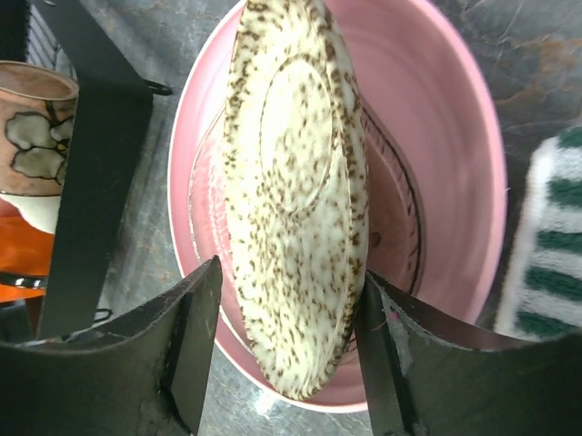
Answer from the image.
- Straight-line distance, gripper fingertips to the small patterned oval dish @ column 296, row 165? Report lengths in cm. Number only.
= 4.3
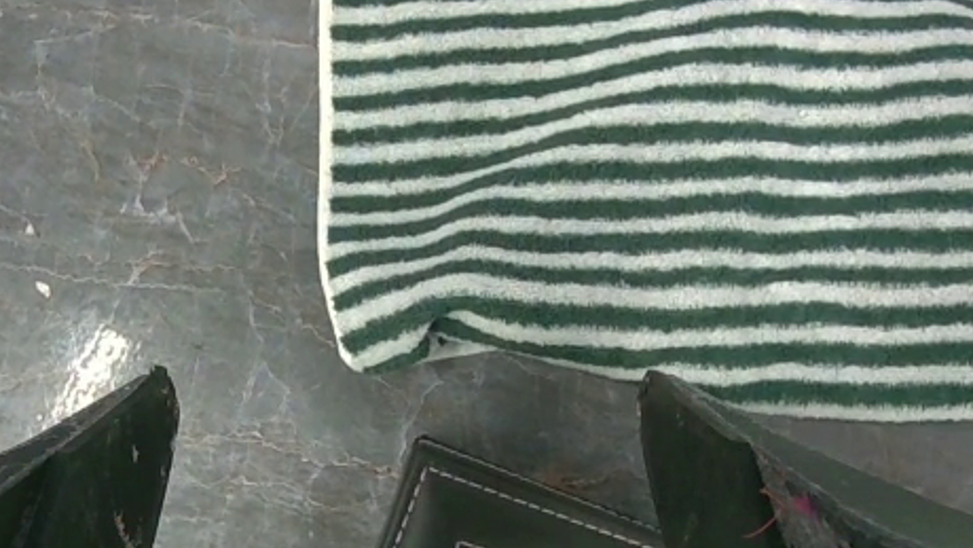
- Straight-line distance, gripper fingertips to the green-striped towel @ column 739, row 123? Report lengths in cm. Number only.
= 25.5
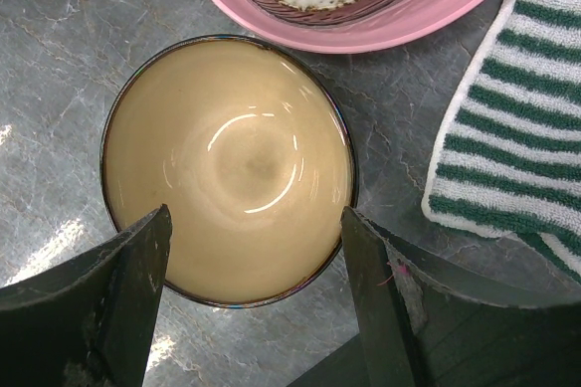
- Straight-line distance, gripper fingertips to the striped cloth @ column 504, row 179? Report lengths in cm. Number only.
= 12.3
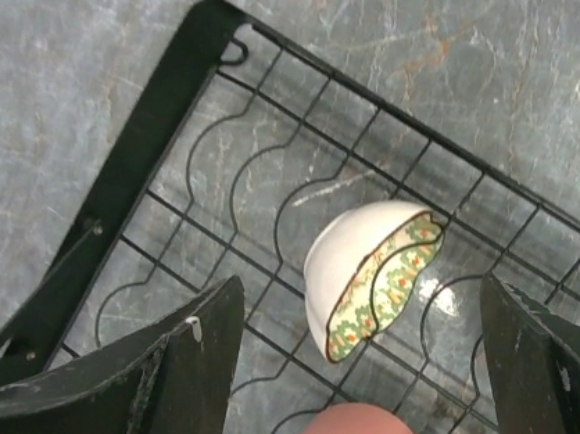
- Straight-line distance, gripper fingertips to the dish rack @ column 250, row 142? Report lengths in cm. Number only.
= 23.3
